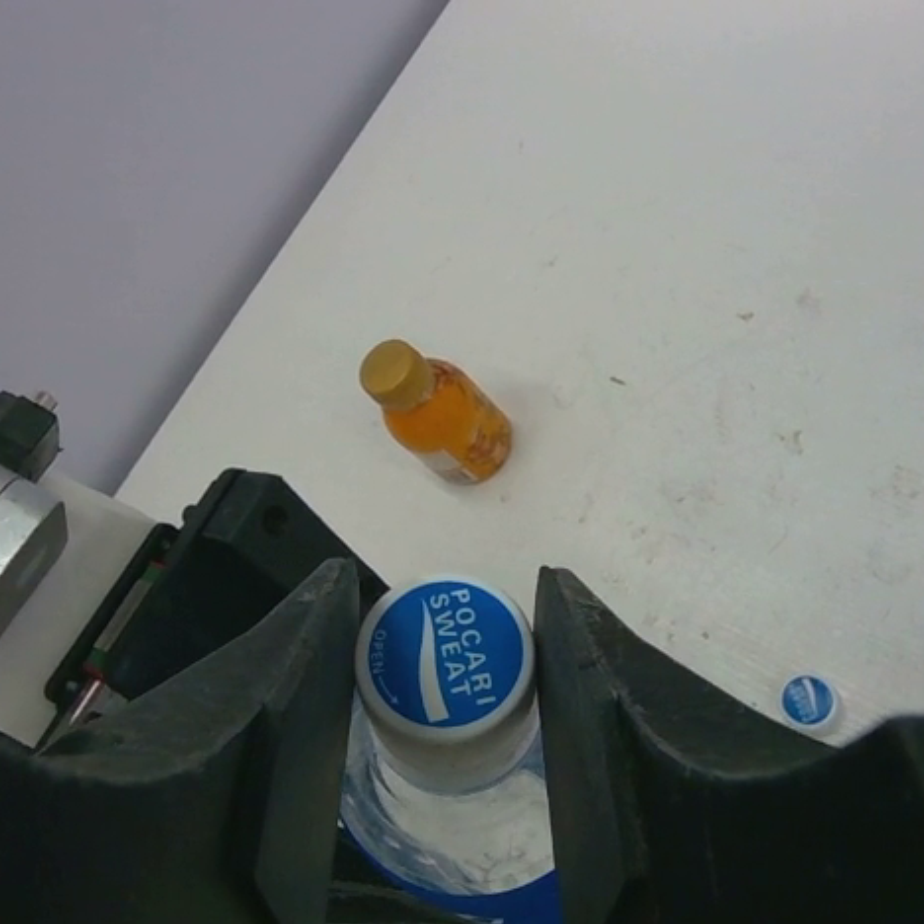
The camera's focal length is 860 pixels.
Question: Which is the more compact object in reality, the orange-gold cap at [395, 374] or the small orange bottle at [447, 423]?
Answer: orange-gold cap

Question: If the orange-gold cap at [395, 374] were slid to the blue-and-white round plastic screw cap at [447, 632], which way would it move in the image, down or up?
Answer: down

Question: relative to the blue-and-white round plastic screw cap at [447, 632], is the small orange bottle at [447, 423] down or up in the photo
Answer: up

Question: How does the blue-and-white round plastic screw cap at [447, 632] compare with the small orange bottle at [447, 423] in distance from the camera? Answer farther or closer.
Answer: closer

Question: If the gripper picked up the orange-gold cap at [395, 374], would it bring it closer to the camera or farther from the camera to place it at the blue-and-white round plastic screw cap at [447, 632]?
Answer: closer

